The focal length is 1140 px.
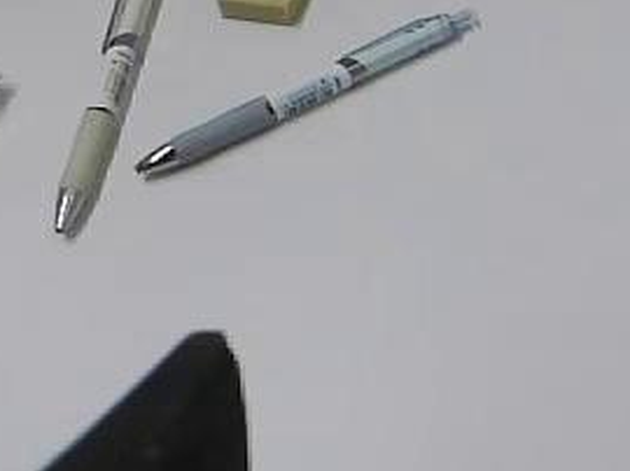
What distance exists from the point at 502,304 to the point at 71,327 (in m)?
0.145

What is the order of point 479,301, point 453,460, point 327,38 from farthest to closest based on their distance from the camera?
point 327,38 → point 479,301 → point 453,460

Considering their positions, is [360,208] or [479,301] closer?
[479,301]

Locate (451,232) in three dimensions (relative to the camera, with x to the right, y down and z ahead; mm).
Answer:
(47, -1, 399)

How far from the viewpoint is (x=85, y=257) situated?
1.376ft

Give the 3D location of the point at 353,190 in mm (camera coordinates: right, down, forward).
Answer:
(14, -16, 417)

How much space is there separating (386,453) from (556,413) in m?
0.054

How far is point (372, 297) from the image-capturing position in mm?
389

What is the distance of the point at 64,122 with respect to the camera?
1.505 ft

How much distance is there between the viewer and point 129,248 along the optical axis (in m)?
0.419

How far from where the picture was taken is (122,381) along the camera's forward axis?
1.274ft

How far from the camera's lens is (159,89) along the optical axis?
461 millimetres

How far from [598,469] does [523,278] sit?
7.2 centimetres

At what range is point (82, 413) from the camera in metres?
0.384

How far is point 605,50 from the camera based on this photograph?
435 millimetres

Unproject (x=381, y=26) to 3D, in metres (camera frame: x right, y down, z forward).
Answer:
(0.026, -0.085, 0.462)

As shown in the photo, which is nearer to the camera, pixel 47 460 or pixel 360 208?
pixel 47 460

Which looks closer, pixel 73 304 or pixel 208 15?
pixel 73 304

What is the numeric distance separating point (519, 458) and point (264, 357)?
9.0 cm

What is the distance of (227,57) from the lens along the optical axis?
18.34 inches

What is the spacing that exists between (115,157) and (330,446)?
14.9 cm

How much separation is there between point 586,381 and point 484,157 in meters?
0.098

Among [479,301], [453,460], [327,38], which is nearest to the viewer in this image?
[453,460]
